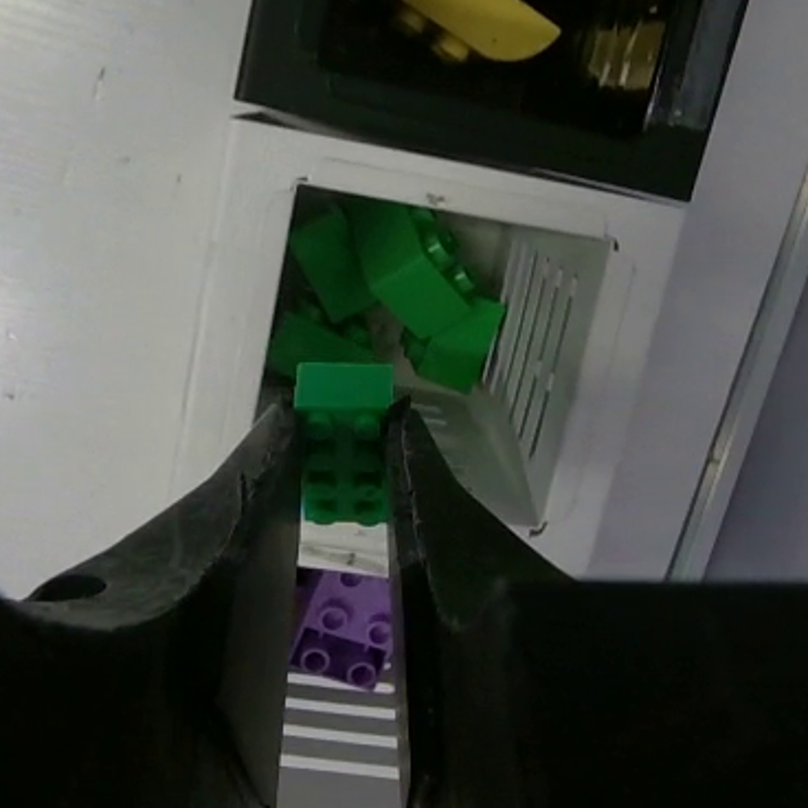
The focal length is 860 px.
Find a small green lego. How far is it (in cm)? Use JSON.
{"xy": [301, 339], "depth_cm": 26.9}
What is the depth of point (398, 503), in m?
0.105
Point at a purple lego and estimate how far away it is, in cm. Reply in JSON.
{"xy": [345, 607], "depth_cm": 27.6}
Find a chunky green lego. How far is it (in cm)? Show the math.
Pixel: (341, 398)
Opposite edges: (338, 520), (344, 364)
Apparent size = √((344 − 338)² + (520 − 364)²) = 156 px
Physical size ≈ 2.8 cm
Distance from the camera = focal length × physical size / apparent size = 860 × 2.8 / 156 = 15.4 cm
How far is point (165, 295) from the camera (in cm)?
32.3
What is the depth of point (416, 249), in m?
0.258
